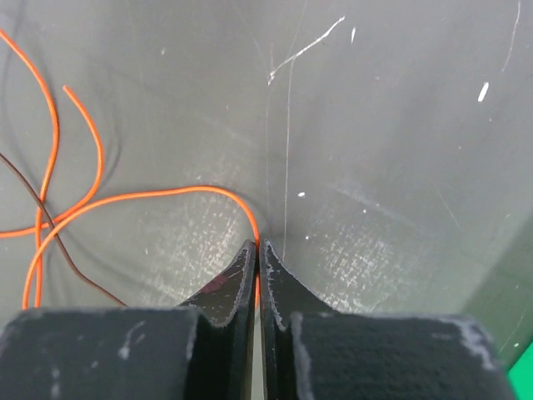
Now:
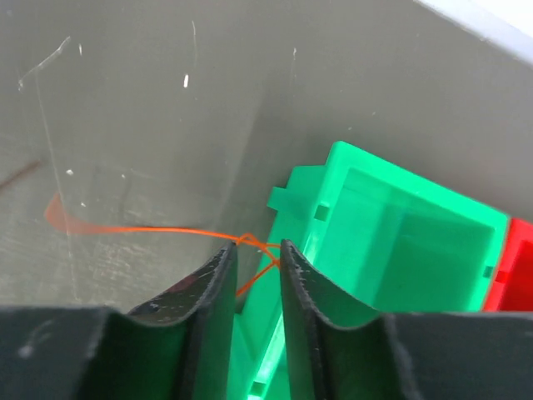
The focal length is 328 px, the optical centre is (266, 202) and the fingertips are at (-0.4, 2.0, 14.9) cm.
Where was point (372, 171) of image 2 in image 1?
out of view
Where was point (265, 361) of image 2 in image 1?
out of view
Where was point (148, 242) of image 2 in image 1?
[373, 300]
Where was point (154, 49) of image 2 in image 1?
[452, 41]
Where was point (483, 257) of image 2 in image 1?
out of view
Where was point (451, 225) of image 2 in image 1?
out of view
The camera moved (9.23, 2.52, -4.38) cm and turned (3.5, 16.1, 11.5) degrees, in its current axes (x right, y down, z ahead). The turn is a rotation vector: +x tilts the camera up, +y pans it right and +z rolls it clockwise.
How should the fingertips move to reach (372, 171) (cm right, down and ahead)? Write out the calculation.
Match in image 1: out of view, so can't triangulate
Estimated depth ≈ 15.8 cm
Right of the camera = (x − centre x) × depth / focal length = (372 − 266) × 15.8 / 328 = 5.1 cm
Down from the camera = (y − centre y) × depth / focal length = (171 − 202) × 15.8 / 328 = -1.5 cm
From the fingertips = (right, down, depth) − fingertips = (5.1, -1.5, 15.8) − (-0.4, 2.0, 14.9) = (5.5, -3.5, 0.9) cm
Between the fingers? no
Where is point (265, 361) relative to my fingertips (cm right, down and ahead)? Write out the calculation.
Match in image 1: out of view, so can't triangulate
Estimated depth ≈ 15.4 cm
Right of the camera = (x − centre x) × depth / focal length = (265 − 266) × 15.4 / 328 = 0.0 cm
Down from the camera = (y − centre y) × depth / focal length = (361 − 202) × 15.4 / 328 = 7.5 cm
From the fingertips = (right, down, depth) − fingertips = (0.0, 7.5, 15.4) − (-0.4, 2.0, 14.9) = (0.4, 5.5, 0.5) cm
Between the fingers? no
